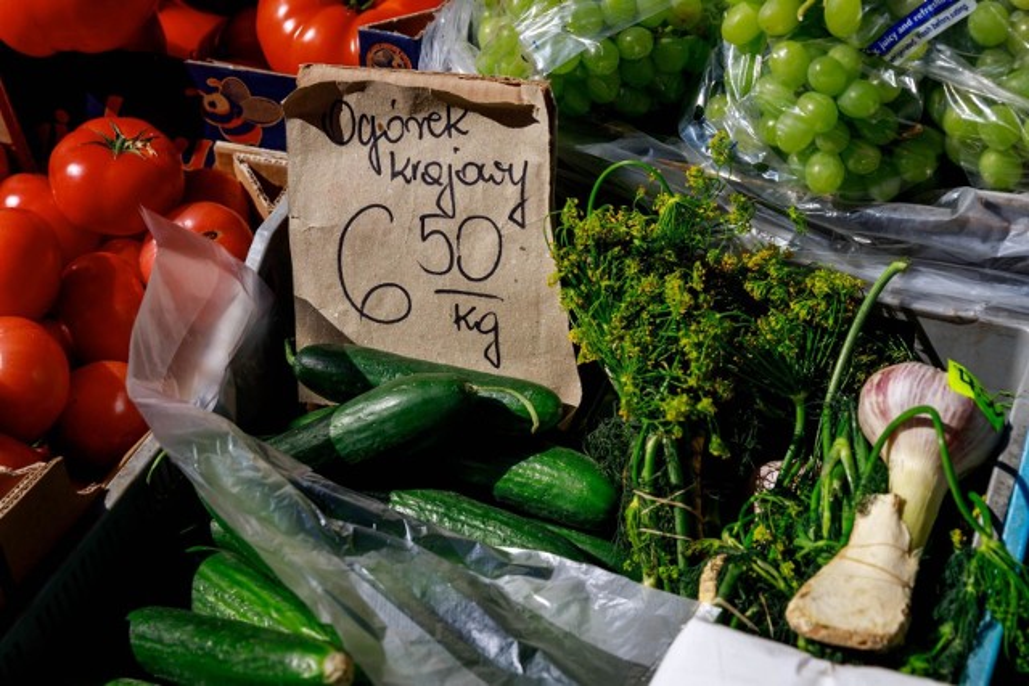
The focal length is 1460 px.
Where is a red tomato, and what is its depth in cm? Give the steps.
Location: (114, 174)
Opposite edges: (50, 179), (184, 171)
Size in the image = sqrt((184 - 50)^2 + (179 - 171)^2) = 134 px
Actual size: about 8.4 cm
Distance from the camera = focal length * actual size / size in the image = 1460 * 8.4 / 134 = 91.5 cm
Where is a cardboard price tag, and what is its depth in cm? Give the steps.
Location: (428, 219)
Opposite edges: (322, 65), (569, 405)
Size in the image = sqrt((569 - 322)^2 + (405 - 65)^2) = 420 px
Actual size: about 23.2 cm
Distance from the camera = focal length * actual size / size in the image = 1460 * 23.2 / 420 = 80.6 cm
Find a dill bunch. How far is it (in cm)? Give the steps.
Location: (696, 352)
Opposite edges: (687, 172), (690, 590)
Size in the image = sqrt((690 - 687)^2 + (590 - 172)^2) = 418 px
Actual size: about 20.8 cm
Distance from the camera = focal length * actual size / size in the image = 1460 * 20.8 / 418 = 72.7 cm
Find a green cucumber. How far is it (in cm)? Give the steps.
Location: (386, 367)
Opposite edges: (290, 360), (563, 412)
Size in the image = sqrt((563 - 290)^2 + (412 - 360)^2) = 278 px
Actual size: about 15.2 cm
Distance from the camera = focal length * actual size / size in the image = 1460 * 15.2 / 278 = 79.8 cm
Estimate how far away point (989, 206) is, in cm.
75.0
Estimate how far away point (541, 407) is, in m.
0.76
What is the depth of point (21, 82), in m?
1.03
